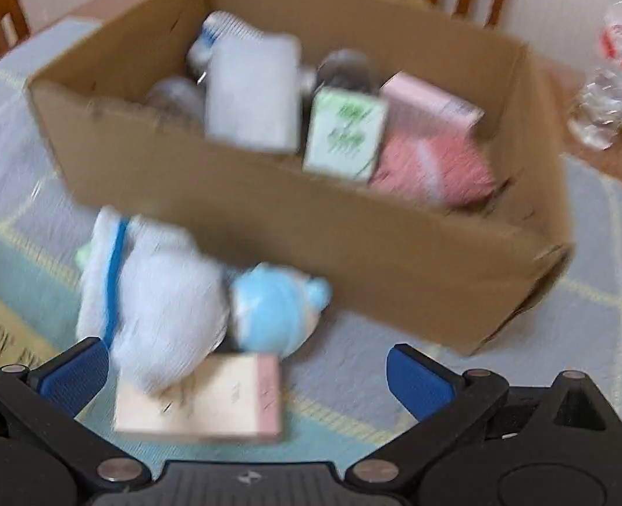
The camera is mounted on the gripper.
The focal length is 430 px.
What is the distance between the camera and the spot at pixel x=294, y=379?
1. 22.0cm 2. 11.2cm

1. 22.0cm

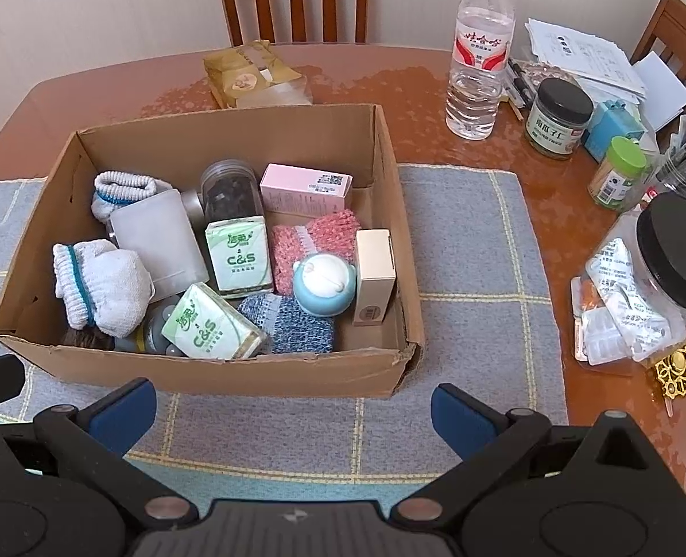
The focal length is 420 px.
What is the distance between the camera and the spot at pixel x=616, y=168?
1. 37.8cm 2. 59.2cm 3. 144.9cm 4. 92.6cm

1. 37.8cm

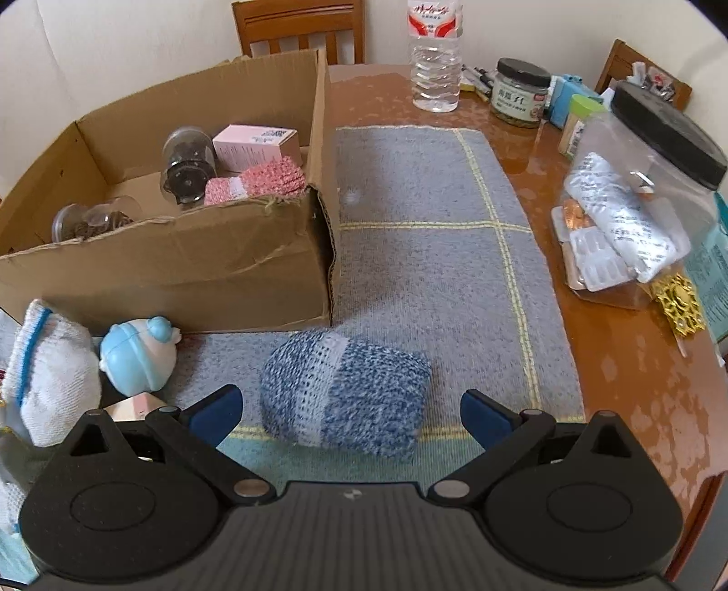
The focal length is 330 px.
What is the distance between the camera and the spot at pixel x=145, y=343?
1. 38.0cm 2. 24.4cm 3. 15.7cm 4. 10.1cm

3. 15.7cm

